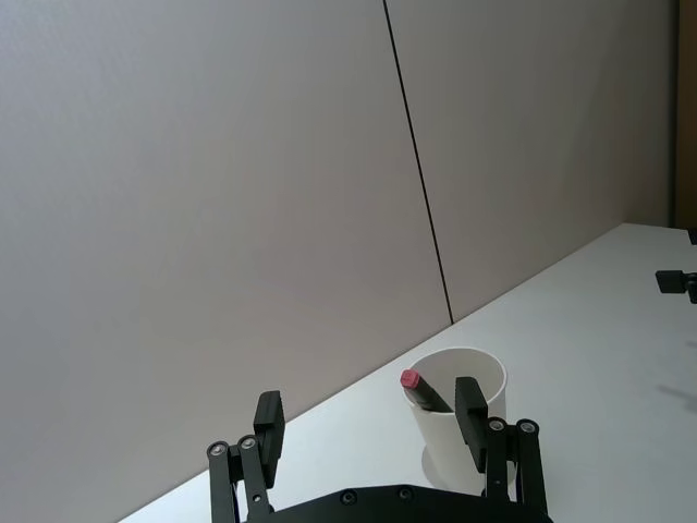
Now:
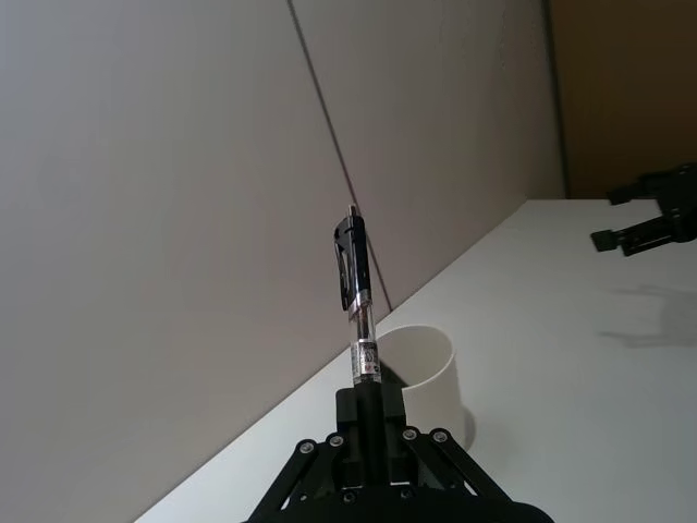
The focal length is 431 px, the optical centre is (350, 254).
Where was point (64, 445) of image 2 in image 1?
[134, 404]
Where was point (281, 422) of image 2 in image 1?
[326, 417]
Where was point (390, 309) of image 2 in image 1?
[451, 322]
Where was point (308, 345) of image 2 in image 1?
[362, 347]
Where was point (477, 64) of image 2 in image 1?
[577, 75]
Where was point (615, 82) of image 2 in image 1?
out of view
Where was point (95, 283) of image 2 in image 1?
[173, 265]
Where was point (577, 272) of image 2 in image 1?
[664, 312]
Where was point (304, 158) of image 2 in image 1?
[379, 163]
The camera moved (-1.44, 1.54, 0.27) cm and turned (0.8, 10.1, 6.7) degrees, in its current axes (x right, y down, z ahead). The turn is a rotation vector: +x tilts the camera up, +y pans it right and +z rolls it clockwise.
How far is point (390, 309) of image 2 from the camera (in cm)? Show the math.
Same point in image 1: (451, 322)
Lens distortion: small
Corrected for the turn = (451, 322) rotated by (-0.8, -10.1, -6.7) degrees = (381, 319)
Shift in y = 319 - 309 = 10 px
Pixels from centre = 319 - 254 = 65 px
Depth = (focal length * move down - pixels from centre * move ahead) / shift = (431 * 1.54 - 65 * 0.27) / 10 = (663.74 - 17.55) / 10 = 646.19 / 10 = 64.6 cm
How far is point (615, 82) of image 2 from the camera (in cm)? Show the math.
Same point in image 1: out of view, so can't triangulate
Depth by eye ~ 75.1 cm
